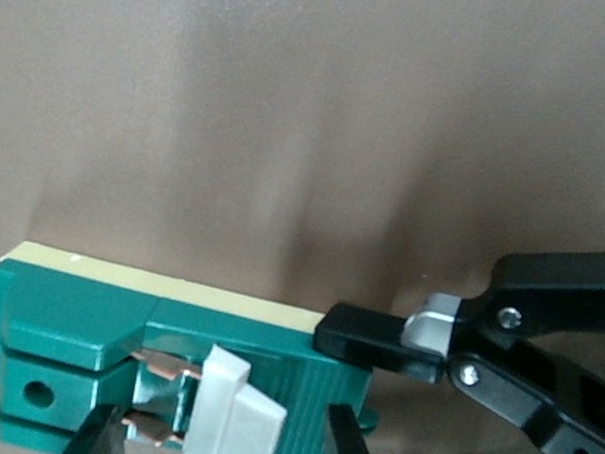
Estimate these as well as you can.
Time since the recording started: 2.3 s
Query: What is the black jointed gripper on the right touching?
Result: The end of the green device
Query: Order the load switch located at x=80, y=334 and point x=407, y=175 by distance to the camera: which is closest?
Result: load switch located at x=80, y=334
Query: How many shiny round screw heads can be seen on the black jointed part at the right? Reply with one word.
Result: Two
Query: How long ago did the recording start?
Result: The recording started 2.3 s ago.
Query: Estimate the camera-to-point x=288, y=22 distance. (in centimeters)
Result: 16.3
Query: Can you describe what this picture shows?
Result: A green plastic device with a white lever-like part, copper-coloured metal pieces and a pale yellow edge lies at the lower left of a plain brownish surface. A black jointed gripper with silver metal parts reaches in from the right and meets the device, and two dark tips show at the bottom edge.
